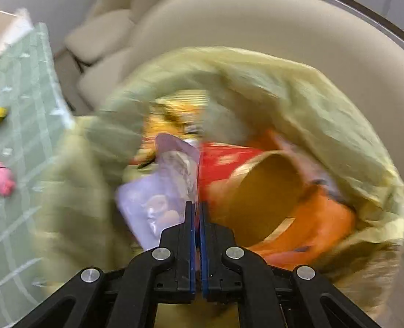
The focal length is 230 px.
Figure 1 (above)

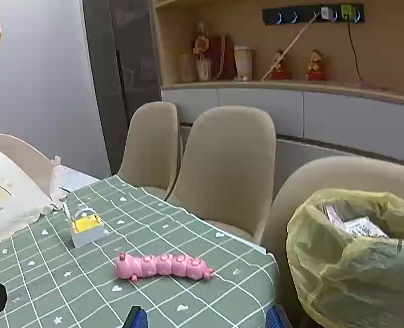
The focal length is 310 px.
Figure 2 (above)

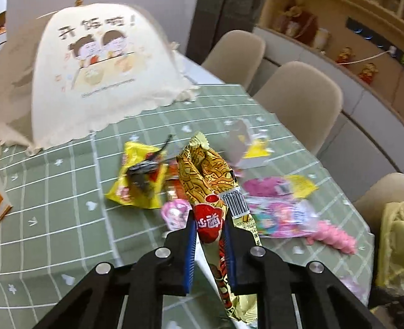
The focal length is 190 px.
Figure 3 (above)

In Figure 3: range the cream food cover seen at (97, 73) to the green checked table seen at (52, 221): 274mm.
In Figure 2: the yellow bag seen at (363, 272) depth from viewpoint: 288mm.
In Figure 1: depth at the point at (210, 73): 174mm.
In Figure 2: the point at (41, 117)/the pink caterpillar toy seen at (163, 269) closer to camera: The pink caterpillar toy seen at (163, 269).
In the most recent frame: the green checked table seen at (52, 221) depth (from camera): 191mm.
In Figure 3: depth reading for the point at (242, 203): 130mm.
